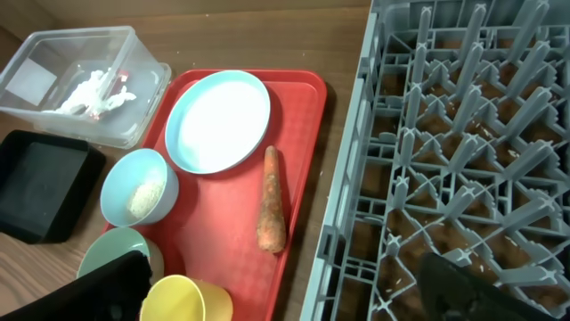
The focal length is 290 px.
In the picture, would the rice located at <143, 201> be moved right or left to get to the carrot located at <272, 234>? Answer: right
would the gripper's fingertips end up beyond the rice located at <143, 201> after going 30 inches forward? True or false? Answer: true
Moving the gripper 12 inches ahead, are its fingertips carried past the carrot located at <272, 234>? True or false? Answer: true
